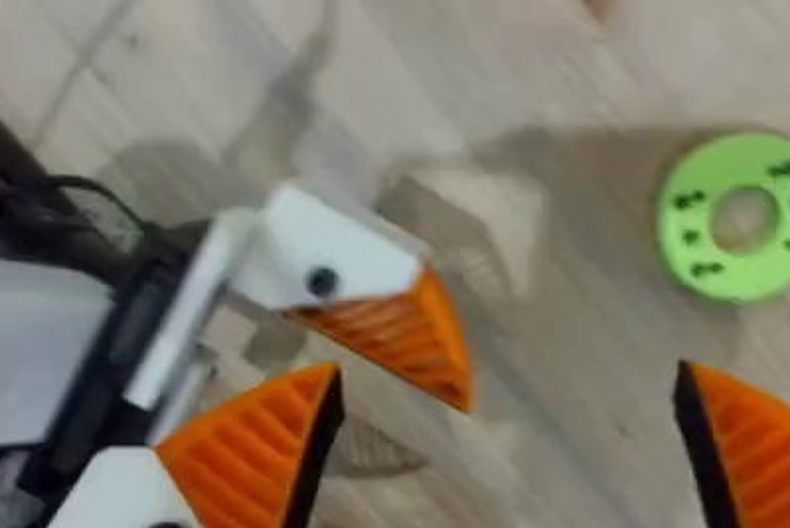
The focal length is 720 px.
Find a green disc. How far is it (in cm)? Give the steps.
Position in the image: (761, 161)
Edge pixels: (743, 135), (743, 301)
Size in the image = 301 − 135 = 166 px
Actual size ≈ 8.7 cm
Distance from the camera = focal length × actual size ÷ size in the image = 720 × 8.7 ÷ 166 = 37.7 cm
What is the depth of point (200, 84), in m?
0.396
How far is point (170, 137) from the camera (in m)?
0.405
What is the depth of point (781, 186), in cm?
37.5
